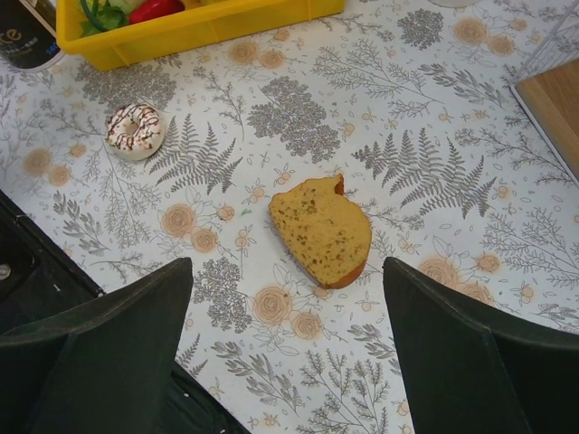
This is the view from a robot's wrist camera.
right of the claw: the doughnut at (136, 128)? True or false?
False
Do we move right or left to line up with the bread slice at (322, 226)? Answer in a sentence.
The answer is right.
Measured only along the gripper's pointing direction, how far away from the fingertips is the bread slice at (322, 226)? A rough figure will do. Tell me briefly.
15 centimetres forward.
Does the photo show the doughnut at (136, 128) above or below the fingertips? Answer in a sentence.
In the photo, the doughnut at (136, 128) is above the fingertips.
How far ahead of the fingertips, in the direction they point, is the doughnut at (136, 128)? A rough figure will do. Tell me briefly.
About 28 centimetres along the axis.
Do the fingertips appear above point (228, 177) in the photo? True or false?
False.
